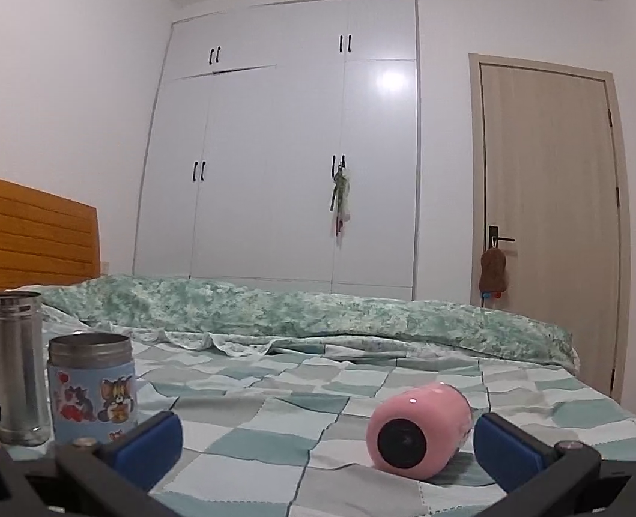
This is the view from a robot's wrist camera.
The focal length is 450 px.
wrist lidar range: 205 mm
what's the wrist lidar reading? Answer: 205 mm
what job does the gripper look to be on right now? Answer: It seems to be handling cups on a bed, possibly about to pick one up.
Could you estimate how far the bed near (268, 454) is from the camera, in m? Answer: 0.41
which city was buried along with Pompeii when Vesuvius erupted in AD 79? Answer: Herculaneum was buried in the same eruption.
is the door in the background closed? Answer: Yes, the door is shut.
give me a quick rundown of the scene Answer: A gripper is held low over a bed with a checkered cover, with a few cup-like containers lying or standing on it. A folded green patterned cover runs across the far side. Behind it are a tall white wardrobe and a light wood door.
